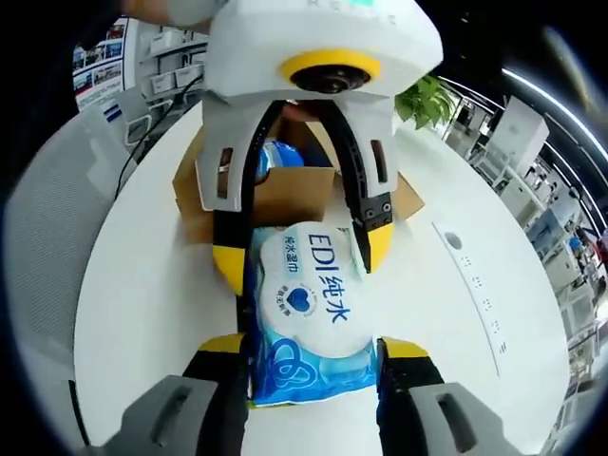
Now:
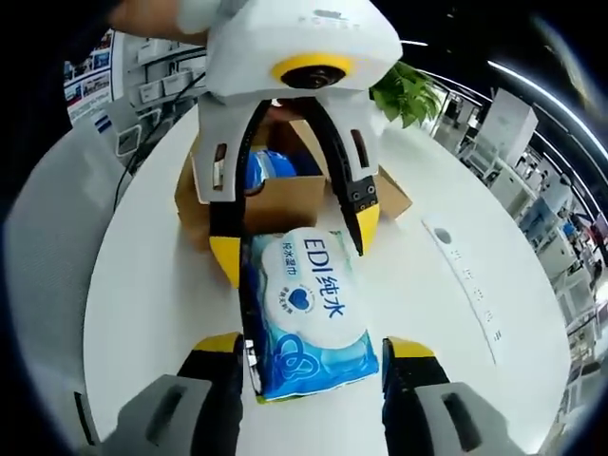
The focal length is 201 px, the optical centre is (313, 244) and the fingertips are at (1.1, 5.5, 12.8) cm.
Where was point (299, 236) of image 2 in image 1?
[304, 230]
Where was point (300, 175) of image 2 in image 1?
[309, 165]
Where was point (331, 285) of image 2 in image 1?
[335, 286]
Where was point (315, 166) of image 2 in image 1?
[326, 159]
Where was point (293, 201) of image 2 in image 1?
[299, 193]
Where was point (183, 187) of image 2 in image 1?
[184, 176]
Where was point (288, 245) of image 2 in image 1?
[290, 239]
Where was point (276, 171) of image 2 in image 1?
[283, 161]
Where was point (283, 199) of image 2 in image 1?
[289, 190]
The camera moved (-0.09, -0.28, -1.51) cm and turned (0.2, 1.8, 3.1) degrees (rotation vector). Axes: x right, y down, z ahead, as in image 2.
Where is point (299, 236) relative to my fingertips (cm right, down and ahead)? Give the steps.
Match in image 1: (304, 230)
Lens distortion: small
With the camera's turn undone = (304, 230) rotated by (-0.2, -1.8, -3.1) degrees = (297, 231)
Parallax in y = 231 - 236 = -5 px, too small to triangulate
Depth ≈ 17.7 cm
Right of the camera = (x - centre x) × depth / focal length = (299 - 313) × 17.7 / 201 = -1.2 cm
Down from the camera = (y - centre y) × depth / focal length = (236 - 244) × 17.7 / 201 = -0.7 cm
Offset = (right, down, depth) - fingertips = (-1.2, -0.7, 17.7) - (1.1, 5.5, 12.8) = (-2.3, -6.2, 4.9) cm
Between the fingers? no
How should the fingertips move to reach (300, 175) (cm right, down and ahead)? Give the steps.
Match in image 1: (309, 165)
Lens distortion: small
With the camera's turn undone = (309, 165) rotated by (-0.2, -1.8, -3.1) degrees = (298, 166)
Parallax in y = 166 - 175 = -9 px, too small to triangulate
Depth ≈ 25.9 cm
Right of the camera ≈ -1.7 cm
Down from the camera ≈ -9.3 cm
Offset = (right, down, depth) - fingertips = (-1.7, -9.3, 25.9) - (1.1, 5.5, 12.8) = (-2.8, -14.8, 13.1) cm
Between the fingers? no
